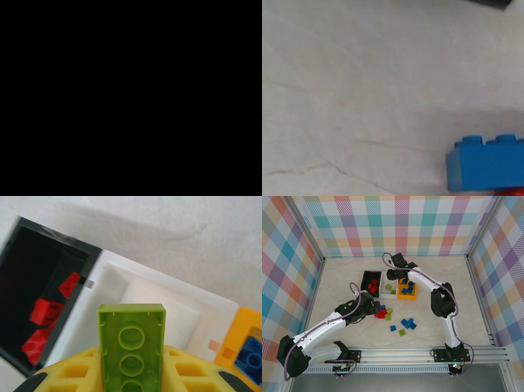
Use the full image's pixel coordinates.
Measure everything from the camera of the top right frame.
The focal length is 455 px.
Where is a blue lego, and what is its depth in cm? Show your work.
Position in the image: (522, 161)
Edges: (520, 139), (522, 186)
Size in pixels = sqrt((522 - 520)^2 + (186 - 139)^2) = 47 px
Physical size: about 2.1 cm
Depth = focal length * physical size / size in pixels = 455 * 2.1 / 47 = 20.3 cm
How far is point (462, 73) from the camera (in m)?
0.23
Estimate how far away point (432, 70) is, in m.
0.23
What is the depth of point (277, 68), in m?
0.21
